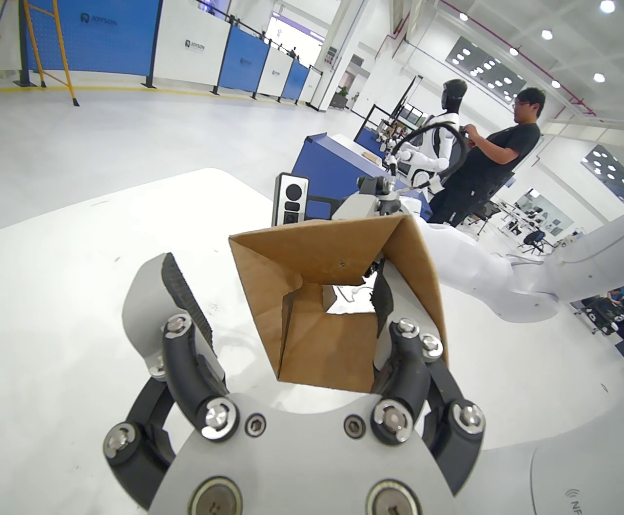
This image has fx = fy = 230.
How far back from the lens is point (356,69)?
6.079 m

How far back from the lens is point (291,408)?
0.317 m

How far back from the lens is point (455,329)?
2.038 m

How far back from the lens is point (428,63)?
5.412 m

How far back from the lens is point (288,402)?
0.321 m

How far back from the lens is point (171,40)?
2.659 m

